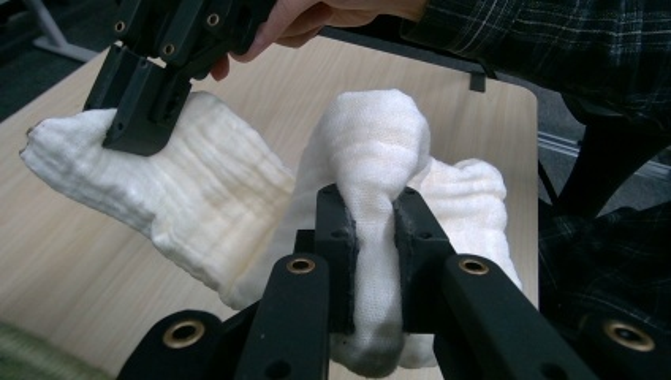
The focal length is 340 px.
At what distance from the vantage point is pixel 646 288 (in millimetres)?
373

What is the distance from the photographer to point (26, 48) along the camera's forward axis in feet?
5.145

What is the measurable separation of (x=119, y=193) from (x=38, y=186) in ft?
0.955

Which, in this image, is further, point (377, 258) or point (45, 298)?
point (45, 298)

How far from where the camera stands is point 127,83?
0.143 meters

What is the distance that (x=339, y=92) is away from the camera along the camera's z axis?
46.2 cm

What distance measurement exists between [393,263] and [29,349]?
12.15 inches

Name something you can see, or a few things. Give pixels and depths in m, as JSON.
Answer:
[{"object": "tabletop", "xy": [72, 262], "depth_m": 0.301}]

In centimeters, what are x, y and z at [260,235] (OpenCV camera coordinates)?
(-3.5, 2.1, 15.9)

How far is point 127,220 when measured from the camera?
0.502ft

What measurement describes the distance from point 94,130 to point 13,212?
0.953 ft

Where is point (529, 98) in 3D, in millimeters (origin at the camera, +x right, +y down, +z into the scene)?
(273, -129, 481)

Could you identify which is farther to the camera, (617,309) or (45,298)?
(617,309)

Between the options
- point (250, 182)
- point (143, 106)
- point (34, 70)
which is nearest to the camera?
point (143, 106)

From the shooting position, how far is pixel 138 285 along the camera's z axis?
0.293m

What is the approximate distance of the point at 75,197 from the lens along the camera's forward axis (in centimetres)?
14.1

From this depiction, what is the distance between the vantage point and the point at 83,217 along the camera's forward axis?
1.074 ft

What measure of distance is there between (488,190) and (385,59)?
1.487ft
